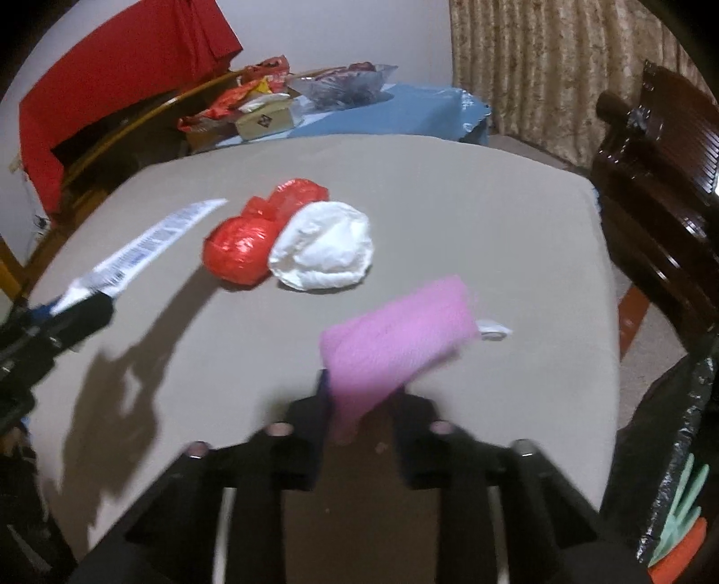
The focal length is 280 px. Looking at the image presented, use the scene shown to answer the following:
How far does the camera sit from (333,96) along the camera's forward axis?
1.594ft

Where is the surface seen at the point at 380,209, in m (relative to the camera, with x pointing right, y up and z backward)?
(0.017, 0.081, -0.220)

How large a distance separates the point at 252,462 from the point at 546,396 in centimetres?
13.2

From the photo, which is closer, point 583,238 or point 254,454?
point 254,454

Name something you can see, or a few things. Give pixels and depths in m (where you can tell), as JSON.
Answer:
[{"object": "red wrapper", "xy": [242, 247], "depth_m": 0.165}, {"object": "black trash bag", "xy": [674, 449]}, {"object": "crumpled white wad", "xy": [323, 251], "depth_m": 0.152}, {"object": "pink face mask", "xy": [395, 341], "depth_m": 0.103}]

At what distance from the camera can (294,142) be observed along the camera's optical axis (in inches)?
14.93

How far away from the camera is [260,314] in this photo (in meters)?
0.170

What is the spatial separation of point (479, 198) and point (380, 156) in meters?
0.135

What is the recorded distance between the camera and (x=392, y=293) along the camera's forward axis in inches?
6.47

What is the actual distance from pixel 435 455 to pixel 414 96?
746 mm

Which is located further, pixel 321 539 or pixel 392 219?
pixel 392 219

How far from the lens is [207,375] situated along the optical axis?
0.148 meters

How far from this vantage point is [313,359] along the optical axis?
145 mm

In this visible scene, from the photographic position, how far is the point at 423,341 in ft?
0.336

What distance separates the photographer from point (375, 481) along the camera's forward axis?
0.338ft

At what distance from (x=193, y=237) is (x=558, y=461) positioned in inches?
13.80

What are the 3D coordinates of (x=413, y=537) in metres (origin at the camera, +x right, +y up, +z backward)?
(0.022, -0.097, -0.084)

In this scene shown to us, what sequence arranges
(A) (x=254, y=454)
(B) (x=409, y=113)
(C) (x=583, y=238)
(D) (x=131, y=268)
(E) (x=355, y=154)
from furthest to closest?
(B) (x=409, y=113) > (E) (x=355, y=154) > (C) (x=583, y=238) > (D) (x=131, y=268) > (A) (x=254, y=454)
